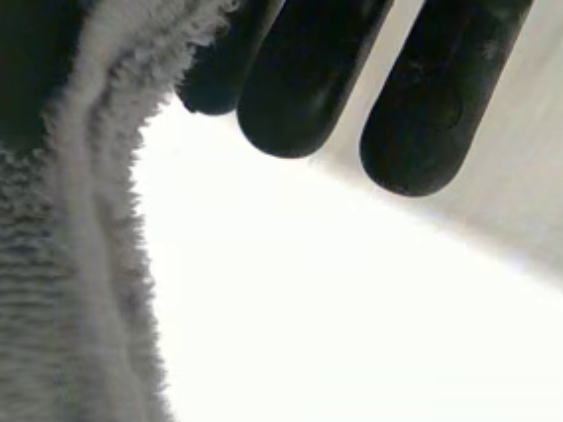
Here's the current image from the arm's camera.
1. Depth reading at the spot at pixel x=524, y=78?
0.602 metres
2. How far from the spot at pixel x=516, y=147 is the spot at pixel x=524, y=78?
0.052 metres
3. what is distance of the spot at pixel x=556, y=147 to the camera
0.605 metres
4. The spot at pixel x=468, y=179 is how far from the camera?
0.633 metres
5. Tell me if the spot at pixel x=494, y=274 is beyond 0.3 metres from the camera.
yes
